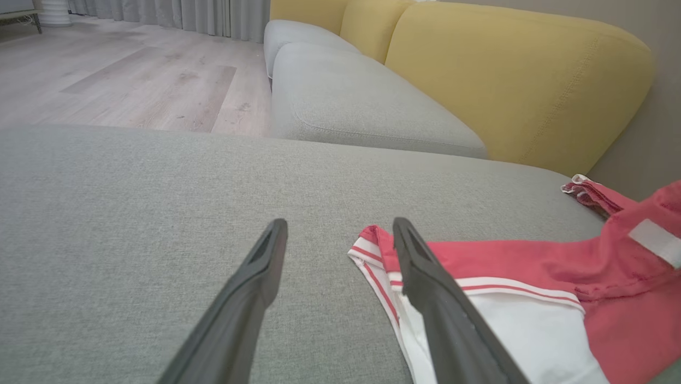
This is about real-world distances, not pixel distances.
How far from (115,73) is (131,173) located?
1.770 m

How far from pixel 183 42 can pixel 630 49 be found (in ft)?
9.816

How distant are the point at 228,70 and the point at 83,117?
3.745 ft

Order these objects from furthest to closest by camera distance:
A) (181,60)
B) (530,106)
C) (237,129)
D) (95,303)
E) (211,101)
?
1. (181,60)
2. (211,101)
3. (237,129)
4. (530,106)
5. (95,303)

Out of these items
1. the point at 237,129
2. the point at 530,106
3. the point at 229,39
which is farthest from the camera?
the point at 229,39

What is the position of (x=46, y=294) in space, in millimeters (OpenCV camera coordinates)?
(-187, 64, 154)

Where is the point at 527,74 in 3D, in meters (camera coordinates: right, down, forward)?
(0.491, -0.309, 0.701)

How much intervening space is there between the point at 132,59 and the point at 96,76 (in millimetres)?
432

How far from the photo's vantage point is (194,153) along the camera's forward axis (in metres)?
0.321

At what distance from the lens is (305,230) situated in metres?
0.241

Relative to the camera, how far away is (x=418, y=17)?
1.274 m

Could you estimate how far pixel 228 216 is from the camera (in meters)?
0.237

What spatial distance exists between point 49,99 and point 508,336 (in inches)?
69.19

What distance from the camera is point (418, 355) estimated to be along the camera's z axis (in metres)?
0.169

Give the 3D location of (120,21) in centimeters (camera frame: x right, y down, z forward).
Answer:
(-232.0, -180.1, 274.0)

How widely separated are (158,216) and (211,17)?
3.617m

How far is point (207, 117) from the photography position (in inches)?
49.96

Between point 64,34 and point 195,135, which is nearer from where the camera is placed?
point 195,135

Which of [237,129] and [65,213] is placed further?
[237,129]

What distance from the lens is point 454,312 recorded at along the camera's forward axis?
0.067m

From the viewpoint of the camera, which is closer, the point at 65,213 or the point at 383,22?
the point at 65,213

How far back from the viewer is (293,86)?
0.781m

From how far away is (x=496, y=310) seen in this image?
0.201 meters
